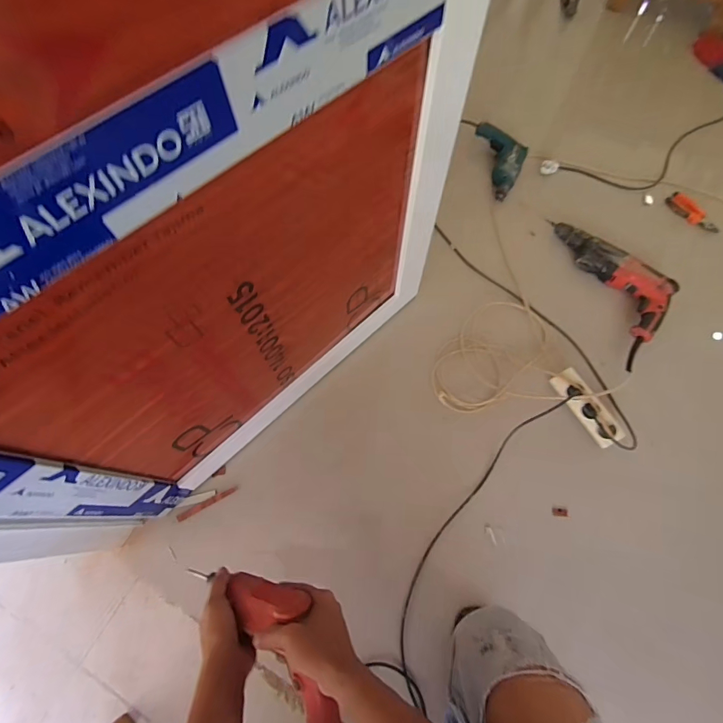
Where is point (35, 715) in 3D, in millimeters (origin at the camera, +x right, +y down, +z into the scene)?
(-637, 693, 802)

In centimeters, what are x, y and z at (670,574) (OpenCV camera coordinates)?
(87.8, 60.5, 116.5)

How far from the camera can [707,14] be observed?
1.388 meters

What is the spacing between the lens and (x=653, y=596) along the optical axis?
1.173 metres

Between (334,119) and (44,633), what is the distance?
110.0 cm

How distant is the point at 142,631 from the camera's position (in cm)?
84.2

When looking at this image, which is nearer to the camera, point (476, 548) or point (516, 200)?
point (476, 548)

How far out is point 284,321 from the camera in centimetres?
67.0

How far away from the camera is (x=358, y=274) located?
0.746 m

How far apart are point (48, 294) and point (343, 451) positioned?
683 millimetres

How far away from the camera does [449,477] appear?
0.915 metres

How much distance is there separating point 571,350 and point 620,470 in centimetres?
54.0

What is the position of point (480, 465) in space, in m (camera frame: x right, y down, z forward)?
(0.267, 0.234, 0.917)

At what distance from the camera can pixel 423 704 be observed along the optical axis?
76.3cm

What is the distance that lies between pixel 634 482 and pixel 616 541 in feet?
0.622

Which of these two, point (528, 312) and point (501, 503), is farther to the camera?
point (528, 312)

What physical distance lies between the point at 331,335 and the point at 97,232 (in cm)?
56.3

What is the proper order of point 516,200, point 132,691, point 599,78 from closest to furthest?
point 132,691
point 516,200
point 599,78

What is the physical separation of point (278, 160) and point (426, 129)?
253mm

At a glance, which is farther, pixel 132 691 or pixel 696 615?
pixel 696 615

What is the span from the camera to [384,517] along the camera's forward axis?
0.891 meters

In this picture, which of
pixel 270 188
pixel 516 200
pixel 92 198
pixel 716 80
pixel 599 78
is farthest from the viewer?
pixel 599 78

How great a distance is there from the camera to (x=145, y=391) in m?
0.541
